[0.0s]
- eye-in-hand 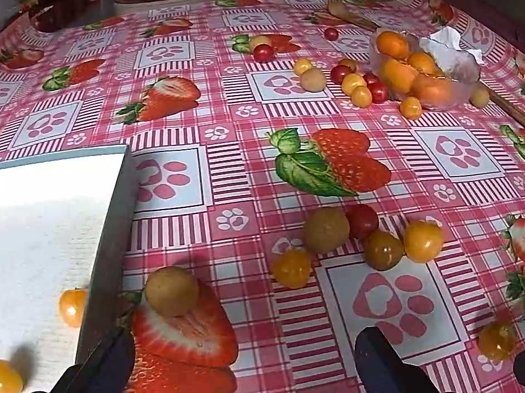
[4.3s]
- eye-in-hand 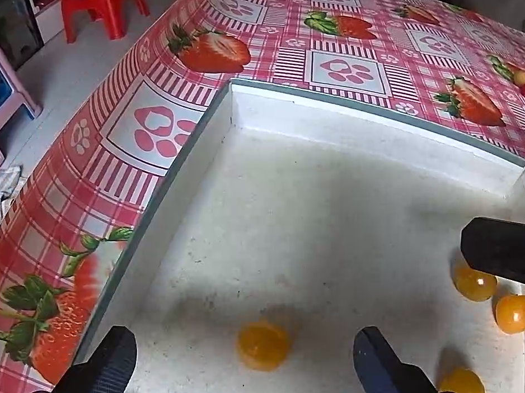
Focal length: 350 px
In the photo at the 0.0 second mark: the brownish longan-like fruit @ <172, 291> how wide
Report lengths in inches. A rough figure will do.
1
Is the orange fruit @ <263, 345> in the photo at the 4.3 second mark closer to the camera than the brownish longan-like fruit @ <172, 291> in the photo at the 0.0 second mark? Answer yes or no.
Yes.
